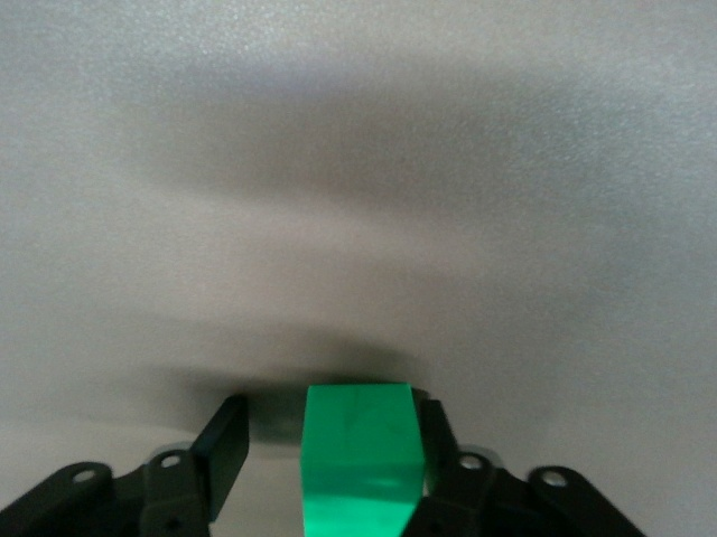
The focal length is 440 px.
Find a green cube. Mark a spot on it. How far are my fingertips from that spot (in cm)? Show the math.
Where the fingertips would meet: at (334, 437), depth ≈ 16.4 cm
Green cube: at (361, 448), depth ≈ 12.3 cm
Forward = object depth - fingertip depth = 12.3 - 16.4 = -4.1 cm
Right of the fingertips ≈ 1.0 cm
Down from the fingertips ≈ -1.3 cm
Distance = √(forward² + right² + down²) = √((-4.1)² + 1.0² + (-1.3)²) = 4.4 cm
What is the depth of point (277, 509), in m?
0.171
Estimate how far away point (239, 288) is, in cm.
13.2
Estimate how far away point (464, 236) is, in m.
0.126
